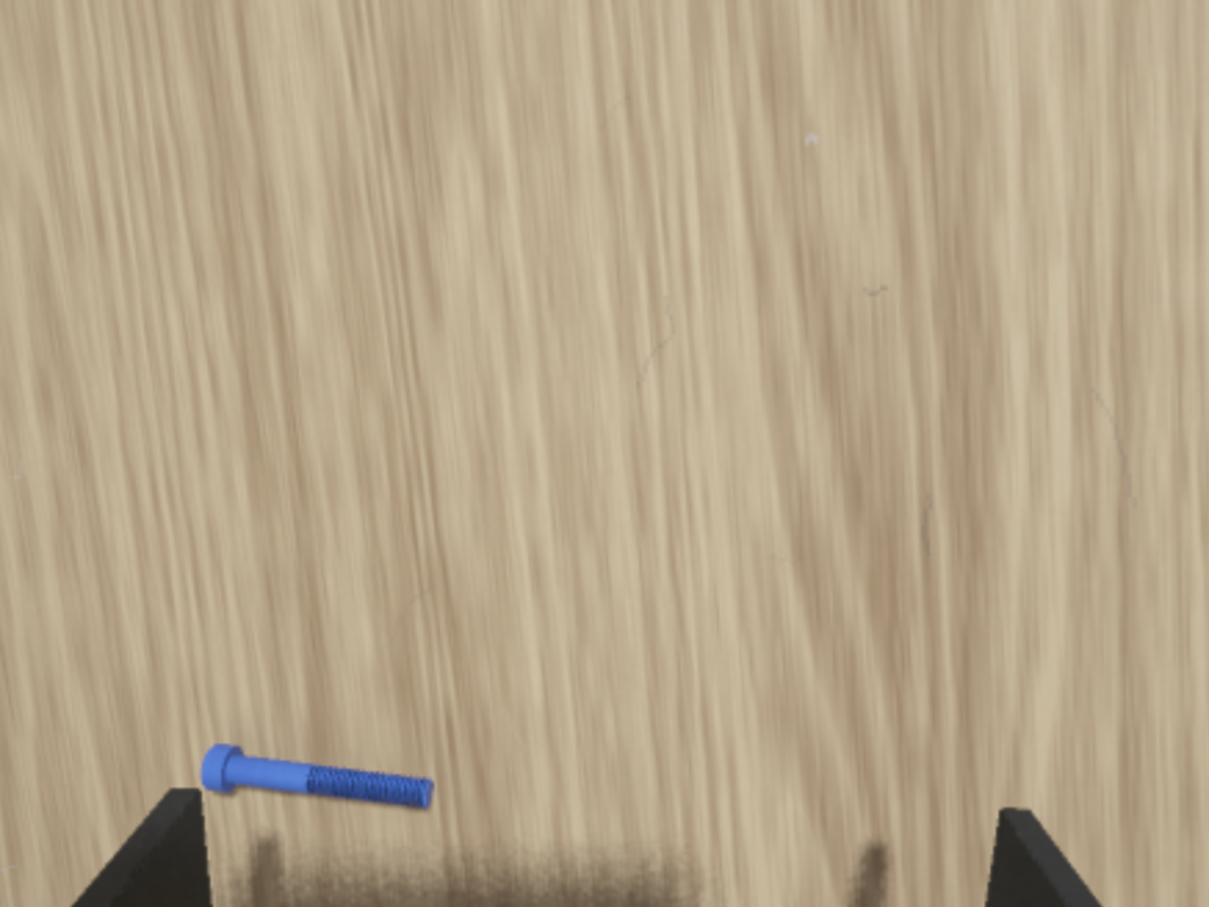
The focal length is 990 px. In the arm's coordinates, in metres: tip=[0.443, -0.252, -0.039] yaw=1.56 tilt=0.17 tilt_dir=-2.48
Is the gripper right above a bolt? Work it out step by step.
Bolt: pixel (311, 778)
Spot straight below the gripper: (634, 731)
Error right in the image ≈ -0.053 m
Error up in the image ≈ -0.010 m
Image right, in the arm's axes = (cos(yaw), sin(yaw)) = (cos(1.56), sin(1.56)) = (0.011, 1.000)
Image up, in the arm's axes = (-sin(yaw), cos(yaw)) = (-1.000, 0.011)
Move = error right * image right + error up * image up = -0.053 * (0.011, 1.000) + (-0.010) * (-1.000, 0.011) = (0.009, -0.053) m
New position = tip + move = (0.443, -0.252) + (0.009, -0.053) = (0.452, -0.305) m
Length of the move = sqrt(0.009^2 + (-0.053)^2) = 0.054 m
Lined up (within 0.02 m)? 0.054 >= 0.02, so no
